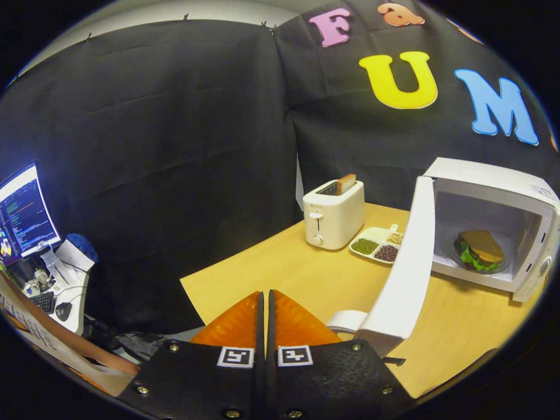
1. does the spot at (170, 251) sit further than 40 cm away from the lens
Yep.
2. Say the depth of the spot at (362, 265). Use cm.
Roughly 45.8 cm.
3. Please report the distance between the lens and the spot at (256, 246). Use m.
Roughly 0.624 m from the viewpoint.
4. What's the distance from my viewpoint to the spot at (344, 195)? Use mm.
The camera is 510 mm from the spot at (344, 195).
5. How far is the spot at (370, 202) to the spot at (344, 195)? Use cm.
That's roughly 41.1 cm.
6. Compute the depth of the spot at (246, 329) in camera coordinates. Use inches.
It's 3.5 in away.
